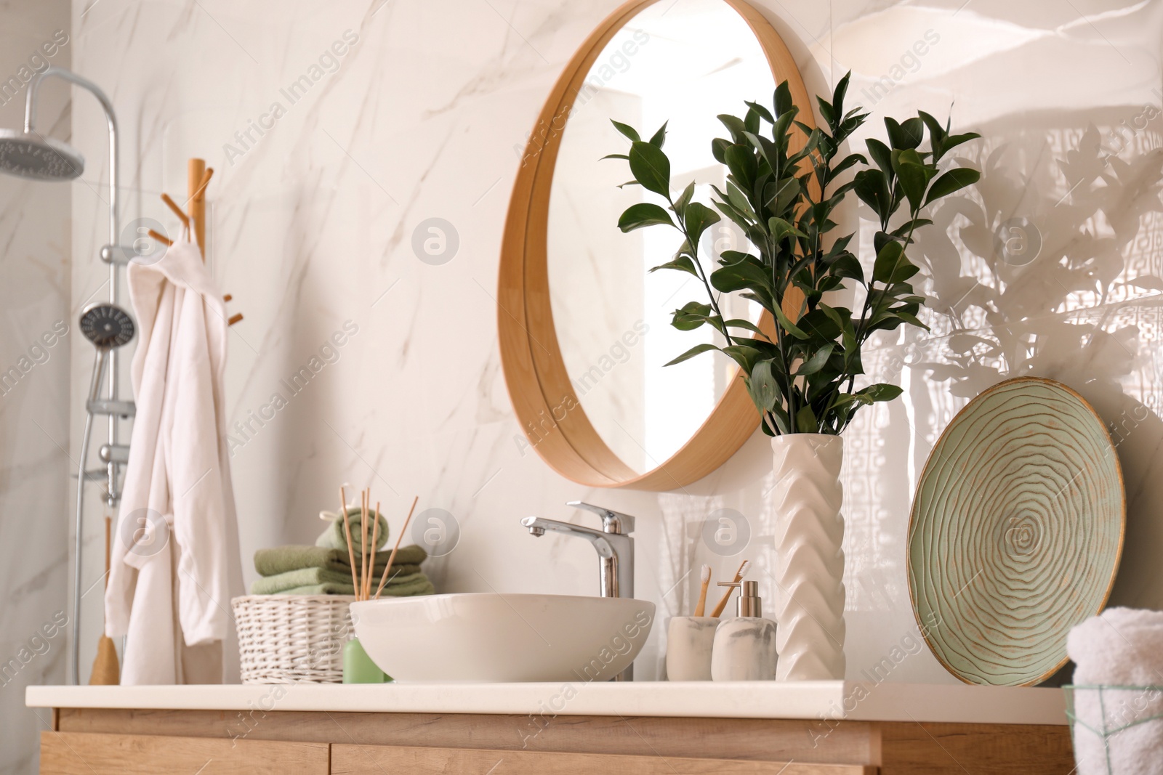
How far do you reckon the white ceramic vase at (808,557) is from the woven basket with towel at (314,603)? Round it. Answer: Around 0.8 m.
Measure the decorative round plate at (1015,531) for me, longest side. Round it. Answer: Around 0.3 m.
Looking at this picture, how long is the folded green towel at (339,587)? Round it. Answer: Around 0.3 m.
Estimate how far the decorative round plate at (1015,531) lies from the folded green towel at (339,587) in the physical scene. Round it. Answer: Around 1.0 m.
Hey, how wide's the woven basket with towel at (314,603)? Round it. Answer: Around 0.2 m.
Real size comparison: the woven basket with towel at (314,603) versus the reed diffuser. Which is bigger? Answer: The woven basket with towel.
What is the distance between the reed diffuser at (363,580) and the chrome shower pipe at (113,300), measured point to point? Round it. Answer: Around 1.3 m.
